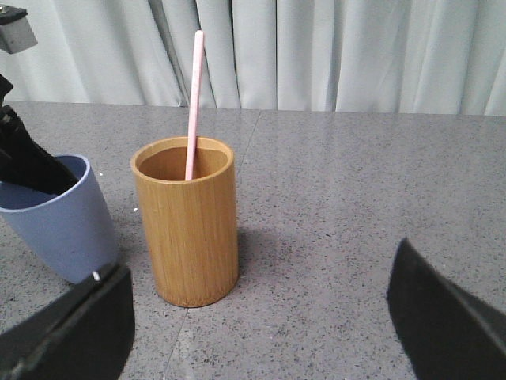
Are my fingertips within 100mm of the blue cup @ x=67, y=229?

no

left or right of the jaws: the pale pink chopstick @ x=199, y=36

Confirmed: left.

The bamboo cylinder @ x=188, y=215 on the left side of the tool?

yes

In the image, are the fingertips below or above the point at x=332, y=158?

In the image, the fingertips are below the point at x=332, y=158.

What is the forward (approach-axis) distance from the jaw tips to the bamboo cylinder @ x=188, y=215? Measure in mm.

Approximately 165mm.

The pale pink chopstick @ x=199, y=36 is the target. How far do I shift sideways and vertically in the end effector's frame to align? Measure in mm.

Move 48mm left and 69mm up.

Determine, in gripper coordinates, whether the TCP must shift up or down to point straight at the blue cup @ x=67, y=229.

Move down.

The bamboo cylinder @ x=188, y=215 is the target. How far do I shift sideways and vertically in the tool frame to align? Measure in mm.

It's 50mm left and 55mm down.

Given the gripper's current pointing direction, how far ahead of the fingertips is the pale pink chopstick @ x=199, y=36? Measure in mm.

Close to 255mm.

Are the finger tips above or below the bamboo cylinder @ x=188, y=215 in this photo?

In the photo, the finger tips are below the bamboo cylinder @ x=188, y=215.

